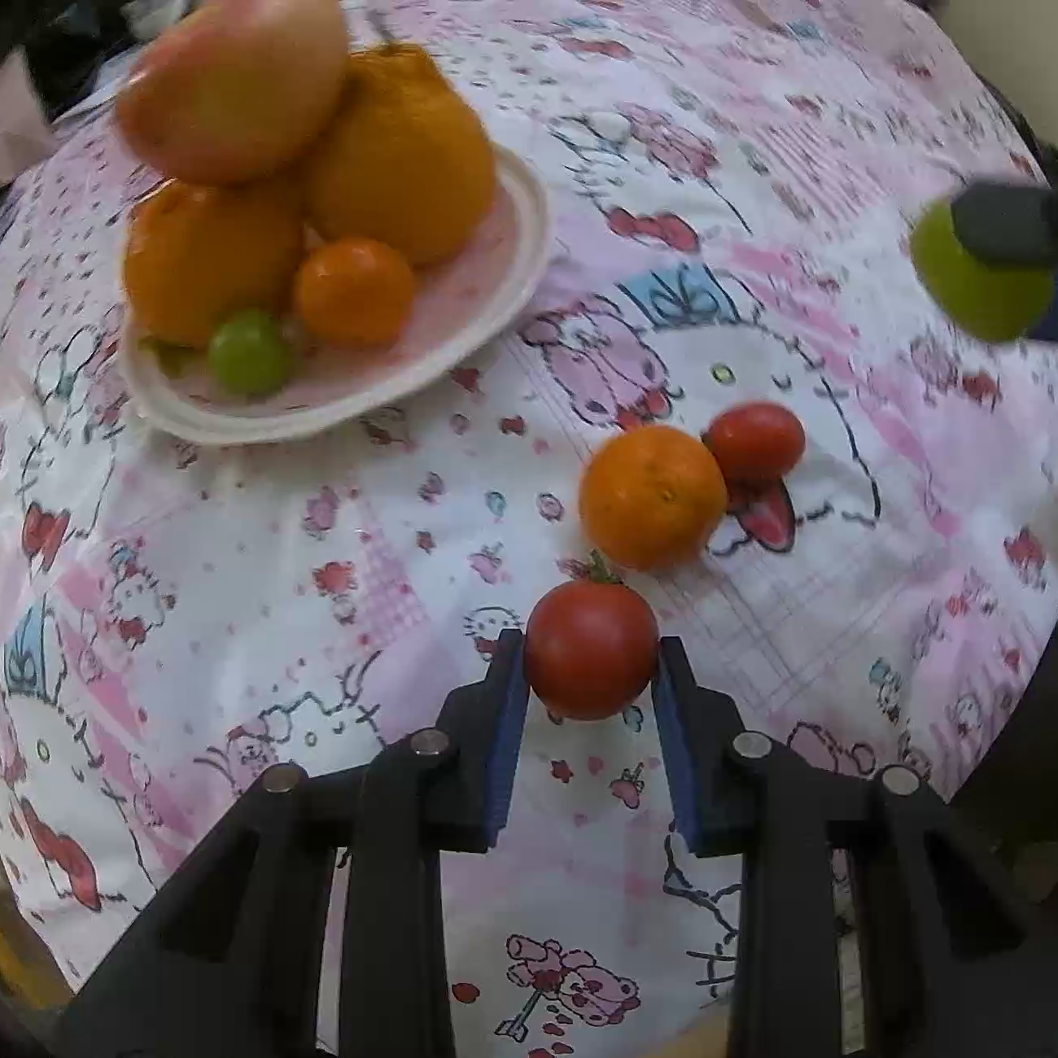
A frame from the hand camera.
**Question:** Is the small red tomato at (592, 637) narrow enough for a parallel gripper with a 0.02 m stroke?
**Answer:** No.

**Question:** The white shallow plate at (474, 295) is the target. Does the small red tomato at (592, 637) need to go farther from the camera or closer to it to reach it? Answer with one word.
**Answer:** Farther.

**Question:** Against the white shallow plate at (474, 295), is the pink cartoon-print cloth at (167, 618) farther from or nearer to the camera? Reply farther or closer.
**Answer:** Closer.

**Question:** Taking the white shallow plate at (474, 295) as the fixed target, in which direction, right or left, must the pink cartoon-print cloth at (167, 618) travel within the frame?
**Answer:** Right.

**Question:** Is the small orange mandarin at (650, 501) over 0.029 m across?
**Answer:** Yes.

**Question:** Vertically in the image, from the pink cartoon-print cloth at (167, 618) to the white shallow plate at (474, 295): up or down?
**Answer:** Up.

